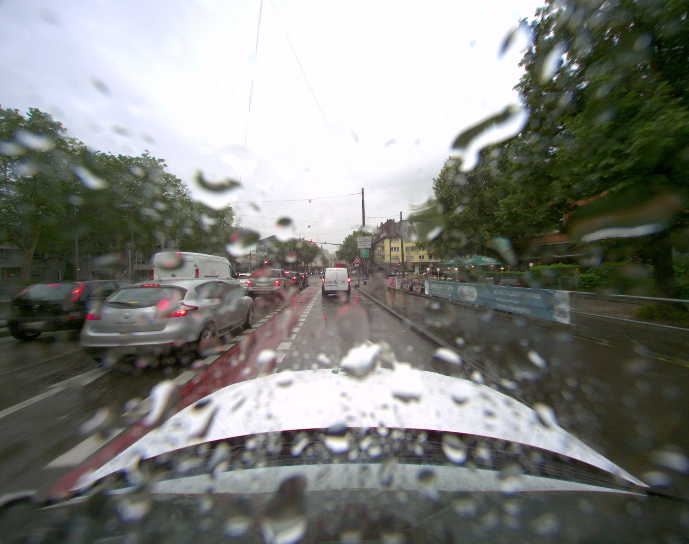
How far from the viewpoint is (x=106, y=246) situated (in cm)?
4240

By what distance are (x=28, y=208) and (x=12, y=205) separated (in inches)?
41.1

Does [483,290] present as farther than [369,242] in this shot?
No

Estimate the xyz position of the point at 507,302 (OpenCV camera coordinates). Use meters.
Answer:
(4.46, 0.90, 7.26)

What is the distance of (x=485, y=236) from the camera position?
30.3 m

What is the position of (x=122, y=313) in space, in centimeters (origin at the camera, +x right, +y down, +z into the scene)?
(-347, 65, 395)

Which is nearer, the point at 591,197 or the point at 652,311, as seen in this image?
the point at 591,197

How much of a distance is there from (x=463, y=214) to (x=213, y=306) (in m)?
31.5

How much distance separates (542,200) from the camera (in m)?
10.8

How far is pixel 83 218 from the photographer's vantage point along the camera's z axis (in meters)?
37.9

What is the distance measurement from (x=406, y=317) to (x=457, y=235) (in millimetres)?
27286

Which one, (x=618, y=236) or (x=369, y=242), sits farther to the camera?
(x=369, y=242)

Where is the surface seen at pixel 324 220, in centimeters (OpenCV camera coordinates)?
(-309, -616, 3204)

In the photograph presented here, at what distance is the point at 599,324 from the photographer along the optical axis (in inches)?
392

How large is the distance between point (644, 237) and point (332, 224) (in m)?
26.1

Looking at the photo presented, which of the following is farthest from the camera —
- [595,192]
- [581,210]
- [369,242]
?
[369,242]

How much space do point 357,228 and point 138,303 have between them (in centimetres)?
2921

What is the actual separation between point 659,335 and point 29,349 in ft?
56.3

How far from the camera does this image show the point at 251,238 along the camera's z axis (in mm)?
34303

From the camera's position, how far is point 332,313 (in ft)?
48.5

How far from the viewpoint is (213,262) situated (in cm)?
1268

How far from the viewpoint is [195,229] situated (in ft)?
194

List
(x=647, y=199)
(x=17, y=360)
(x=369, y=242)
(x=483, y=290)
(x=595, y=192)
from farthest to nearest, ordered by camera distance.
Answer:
(x=369, y=242) > (x=647, y=199) > (x=595, y=192) > (x=483, y=290) > (x=17, y=360)
